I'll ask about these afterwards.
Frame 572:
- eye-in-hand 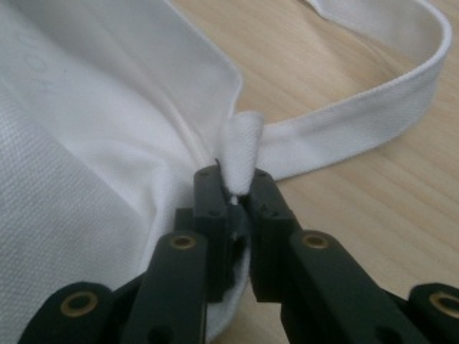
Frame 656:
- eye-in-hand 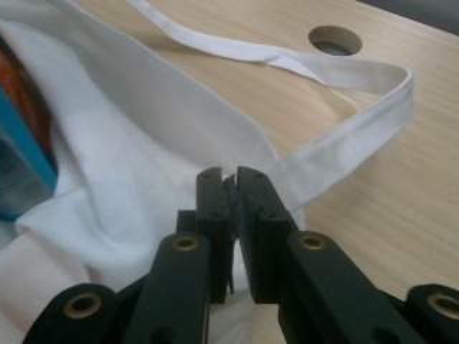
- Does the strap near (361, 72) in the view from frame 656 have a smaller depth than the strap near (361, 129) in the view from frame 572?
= No
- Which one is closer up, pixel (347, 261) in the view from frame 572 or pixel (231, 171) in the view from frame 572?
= pixel (347, 261) in the view from frame 572
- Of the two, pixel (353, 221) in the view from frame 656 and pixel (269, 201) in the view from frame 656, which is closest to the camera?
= pixel (269, 201) in the view from frame 656
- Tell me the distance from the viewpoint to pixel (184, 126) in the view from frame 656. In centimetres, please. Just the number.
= 20
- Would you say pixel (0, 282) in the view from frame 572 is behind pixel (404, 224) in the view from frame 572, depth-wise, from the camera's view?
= No
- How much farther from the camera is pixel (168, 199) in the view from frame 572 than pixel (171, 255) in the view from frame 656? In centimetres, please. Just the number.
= 4
